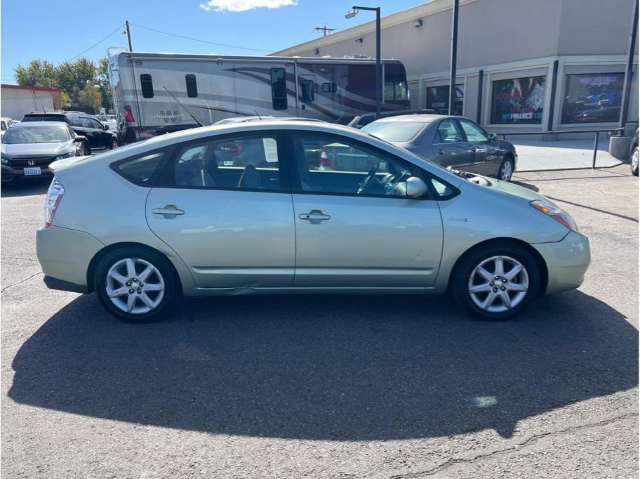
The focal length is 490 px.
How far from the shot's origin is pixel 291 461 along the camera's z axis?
2.53 metres

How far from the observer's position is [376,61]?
1722cm

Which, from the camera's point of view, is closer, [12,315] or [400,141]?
[12,315]

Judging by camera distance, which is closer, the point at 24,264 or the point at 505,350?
the point at 505,350

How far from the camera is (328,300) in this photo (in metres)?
4.60

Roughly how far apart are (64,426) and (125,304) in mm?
1344

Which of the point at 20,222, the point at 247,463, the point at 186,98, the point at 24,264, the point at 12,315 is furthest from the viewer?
the point at 186,98

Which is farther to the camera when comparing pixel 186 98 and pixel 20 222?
pixel 186 98

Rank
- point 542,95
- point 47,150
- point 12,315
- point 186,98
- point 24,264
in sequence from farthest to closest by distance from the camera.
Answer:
point 542,95, point 186,98, point 47,150, point 24,264, point 12,315

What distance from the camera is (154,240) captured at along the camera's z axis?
3.88 metres

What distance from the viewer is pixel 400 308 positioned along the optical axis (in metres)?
4.42

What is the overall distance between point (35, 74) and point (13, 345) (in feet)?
256

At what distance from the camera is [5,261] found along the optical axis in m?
5.98

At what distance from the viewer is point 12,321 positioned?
4.22m

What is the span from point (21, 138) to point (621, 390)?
556 inches

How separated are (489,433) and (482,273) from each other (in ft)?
5.14

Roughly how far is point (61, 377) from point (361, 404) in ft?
6.65

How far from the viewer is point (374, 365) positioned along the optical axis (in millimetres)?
3447

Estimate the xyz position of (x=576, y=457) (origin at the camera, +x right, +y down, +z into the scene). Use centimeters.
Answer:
(133, 113, 254)

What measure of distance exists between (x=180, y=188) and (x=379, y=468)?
2.57 meters

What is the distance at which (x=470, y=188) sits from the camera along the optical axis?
13.3ft

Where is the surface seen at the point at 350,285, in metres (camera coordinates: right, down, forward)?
(0.25, 0.38, 4.05)

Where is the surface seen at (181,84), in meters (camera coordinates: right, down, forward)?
(-4.53, -5.06, 16.08)
